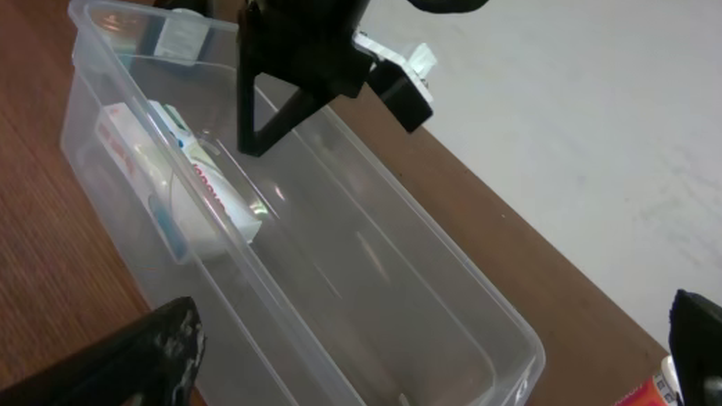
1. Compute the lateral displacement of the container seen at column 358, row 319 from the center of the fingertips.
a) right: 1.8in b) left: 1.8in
b)
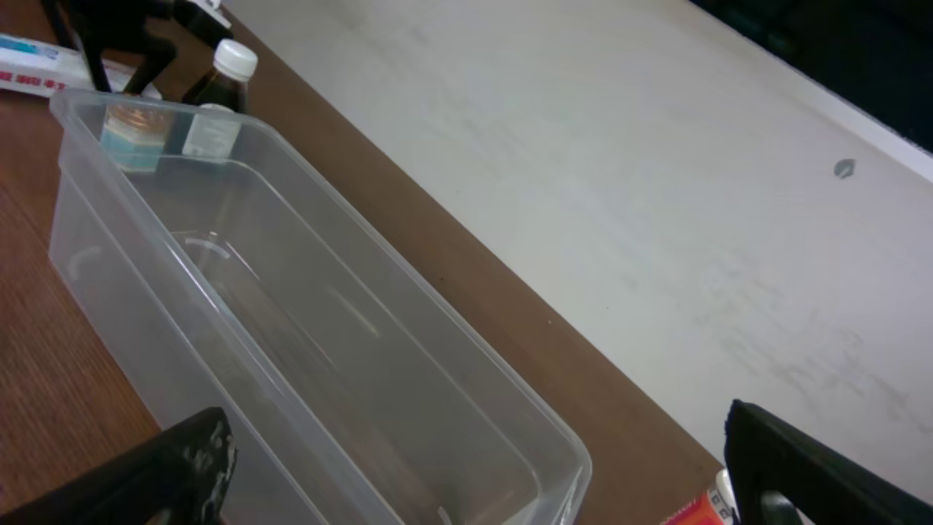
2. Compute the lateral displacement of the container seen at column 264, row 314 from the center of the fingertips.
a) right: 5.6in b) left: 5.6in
b)
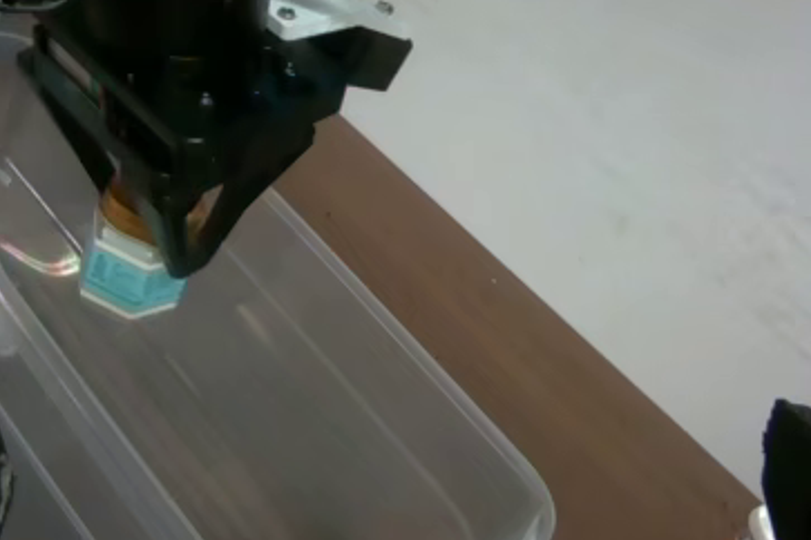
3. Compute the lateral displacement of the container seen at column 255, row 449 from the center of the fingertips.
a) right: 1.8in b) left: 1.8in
b)
